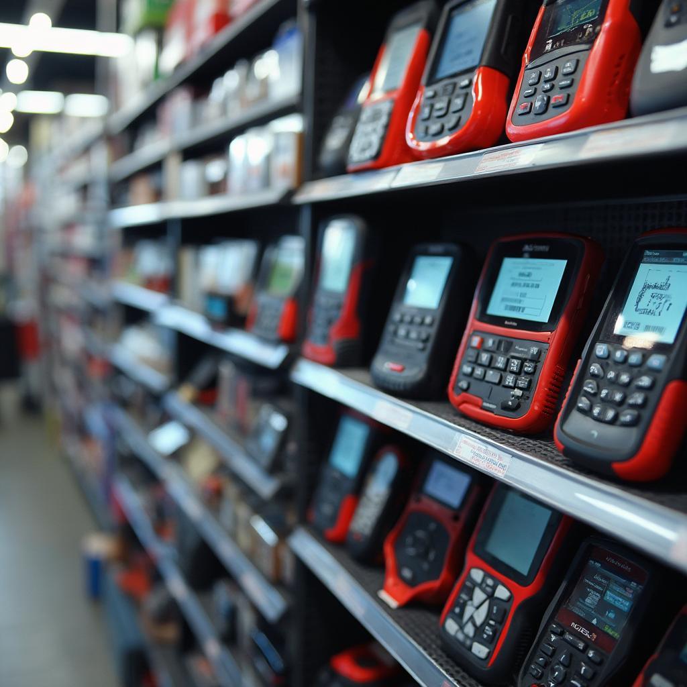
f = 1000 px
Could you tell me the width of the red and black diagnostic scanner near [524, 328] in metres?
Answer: about 0.103 metres
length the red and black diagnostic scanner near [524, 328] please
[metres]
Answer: about 0.194 metres
